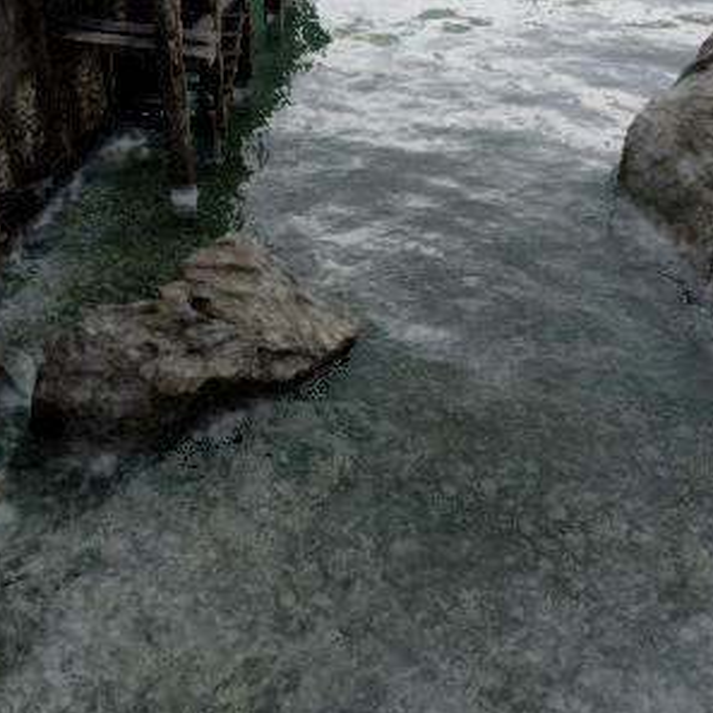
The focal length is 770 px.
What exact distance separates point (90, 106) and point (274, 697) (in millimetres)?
11418

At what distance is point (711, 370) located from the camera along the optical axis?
36.8ft

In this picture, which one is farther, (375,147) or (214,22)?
(375,147)

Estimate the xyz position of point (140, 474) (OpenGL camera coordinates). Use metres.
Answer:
(-2.59, -1.41, -8.77)

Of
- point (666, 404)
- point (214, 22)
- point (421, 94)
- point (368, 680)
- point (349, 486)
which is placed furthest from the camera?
point (421, 94)

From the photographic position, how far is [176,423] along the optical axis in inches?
332

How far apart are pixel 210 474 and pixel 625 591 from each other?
4.67 metres

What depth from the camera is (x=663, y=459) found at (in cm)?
988

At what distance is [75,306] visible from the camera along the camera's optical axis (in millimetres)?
11130

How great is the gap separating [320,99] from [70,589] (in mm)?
13705

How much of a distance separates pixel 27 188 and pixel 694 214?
32.0ft

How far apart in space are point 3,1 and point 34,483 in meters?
7.11

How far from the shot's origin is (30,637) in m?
6.90

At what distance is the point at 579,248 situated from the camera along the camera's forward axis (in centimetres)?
1382

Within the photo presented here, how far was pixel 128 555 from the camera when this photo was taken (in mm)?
7817

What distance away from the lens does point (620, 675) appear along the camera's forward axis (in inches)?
293

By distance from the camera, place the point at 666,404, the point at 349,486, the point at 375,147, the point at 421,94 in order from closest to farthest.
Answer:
the point at 349,486, the point at 666,404, the point at 375,147, the point at 421,94

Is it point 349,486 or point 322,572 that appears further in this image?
point 349,486

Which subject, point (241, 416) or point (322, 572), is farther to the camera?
point (241, 416)

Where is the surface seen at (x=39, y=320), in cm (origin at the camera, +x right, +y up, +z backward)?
(-463, 51, -1075)

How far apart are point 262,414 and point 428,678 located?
12.6 feet

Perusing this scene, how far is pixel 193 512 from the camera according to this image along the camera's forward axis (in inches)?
332

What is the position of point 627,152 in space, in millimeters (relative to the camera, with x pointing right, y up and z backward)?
(4220, 3164, -13836)
